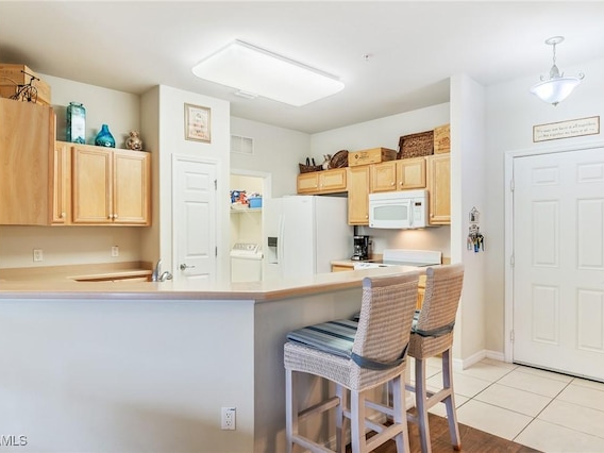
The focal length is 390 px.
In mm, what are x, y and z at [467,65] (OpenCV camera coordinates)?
(1461, -1424, 3463)

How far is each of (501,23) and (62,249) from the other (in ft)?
13.7

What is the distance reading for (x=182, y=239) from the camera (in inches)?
158

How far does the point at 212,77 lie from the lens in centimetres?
326

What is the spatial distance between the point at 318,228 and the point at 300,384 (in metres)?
2.93

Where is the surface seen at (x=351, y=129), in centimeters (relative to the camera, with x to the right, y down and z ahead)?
(70, -137, 549)

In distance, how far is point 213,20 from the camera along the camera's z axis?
2.65m

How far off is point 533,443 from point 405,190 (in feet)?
8.99

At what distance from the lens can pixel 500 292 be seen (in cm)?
393

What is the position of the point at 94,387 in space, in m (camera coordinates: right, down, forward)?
(-0.98, 0.76, 1.81)

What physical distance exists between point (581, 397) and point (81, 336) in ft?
11.7

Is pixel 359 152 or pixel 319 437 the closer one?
pixel 319 437

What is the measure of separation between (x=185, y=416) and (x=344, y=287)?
3.38ft

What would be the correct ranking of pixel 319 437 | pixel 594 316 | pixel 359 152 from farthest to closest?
pixel 359 152
pixel 594 316
pixel 319 437

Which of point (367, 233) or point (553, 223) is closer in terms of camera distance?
point (553, 223)

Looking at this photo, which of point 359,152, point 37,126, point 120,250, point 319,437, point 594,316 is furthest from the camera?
point 359,152

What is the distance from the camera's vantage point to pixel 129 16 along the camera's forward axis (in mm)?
2604

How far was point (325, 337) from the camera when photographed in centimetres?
185

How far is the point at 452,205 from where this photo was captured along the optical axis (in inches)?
147

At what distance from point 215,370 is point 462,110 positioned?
10.4 feet

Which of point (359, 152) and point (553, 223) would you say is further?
point (359, 152)

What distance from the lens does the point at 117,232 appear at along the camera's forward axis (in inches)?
159

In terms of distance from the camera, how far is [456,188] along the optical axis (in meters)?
3.69
